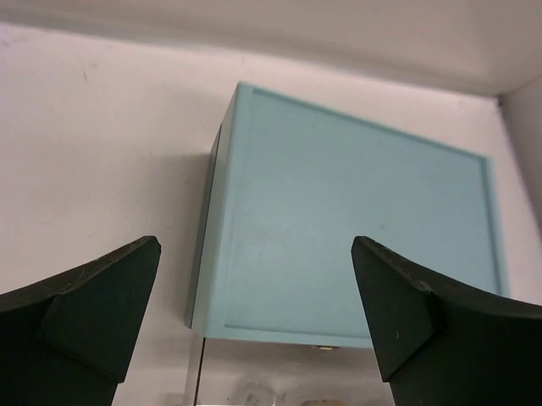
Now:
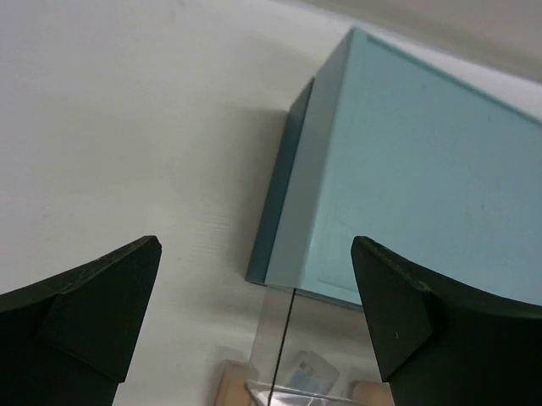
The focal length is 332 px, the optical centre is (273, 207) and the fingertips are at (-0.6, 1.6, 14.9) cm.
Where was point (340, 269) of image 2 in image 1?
[245, 311]
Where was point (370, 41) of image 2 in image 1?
[256, 93]
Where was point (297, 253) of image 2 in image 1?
[206, 302]
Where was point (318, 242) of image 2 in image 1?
[221, 289]
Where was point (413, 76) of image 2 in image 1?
[302, 118]
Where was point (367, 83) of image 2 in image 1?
[256, 132]
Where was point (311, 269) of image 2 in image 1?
[216, 315]
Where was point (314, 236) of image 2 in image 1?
[217, 284]
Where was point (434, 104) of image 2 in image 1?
[325, 141]
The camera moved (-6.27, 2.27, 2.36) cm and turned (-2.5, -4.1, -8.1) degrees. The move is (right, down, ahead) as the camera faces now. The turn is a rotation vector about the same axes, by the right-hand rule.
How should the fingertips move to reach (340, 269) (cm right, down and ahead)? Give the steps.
Match in image 1: (245, 311)
Lens distortion: small
Corrected for the turn = (245, 311) rotated by (2.5, 4.1, 8.1) degrees = (256, 292)
Parallax in x = 256 − 340 = -84 px
Pixels from centre = 256 − 273 = -17 px
Depth = (focal length × move right − pixels from centre × move ahead) ÷ parallax = (332 × (-6.27) − (-17) × 2.36) ÷ (-84) = (-2081.64 − (-40.12)) ÷ (-84) = -2041.52 ÷ (-84) = 24.3 cm
Right of the camera = (x − centre x) × depth ÷ focal length = (340 − 273) × 24.3 ÷ 332 = 4.9 cm
Down from the camera = (y − centre y) × depth ÷ focal length = (269 − 207) × 24.3 ÷ 332 = 4.5 cm
From the fingertips = (right, down, depth) − fingertips = (4.9, 4.5, 24.3) − (-0.6, 1.6, 14.9) = (5.5, 2.9, 9.4) cm
Is that point where the fingertips would close? no
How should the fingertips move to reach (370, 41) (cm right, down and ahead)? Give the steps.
Match in image 1: (256, 93)
Lens distortion: small
Corrected for the turn = (256, 93) rotated by (2.5, 4.1, 8.1) degrees = (297, 77)
Parallax in x = 297 − 370 = -73 px
Pixels from centre = 297 − 273 = 24 px
Depth = (focal length × move right − pixels from centre × move ahead) ÷ parallax = (332 × (-6.27) − 24 × 2.36) ÷ (-73) = (-2081.64 − 56.64) ÷ (-73) = -2138.28 ÷ (-73) = 29.3 cm
Right of the camera ≈ 8.7 cm
Down from the camera ≈ -14.8 cm
From the fingertips = (right, down, depth) − fingertips = (8.7, -14.8, 29.3) − (-0.6, 1.6, 14.9) = (9.3, -16.4, 14.4) cm
Is that point where the fingertips would close? no
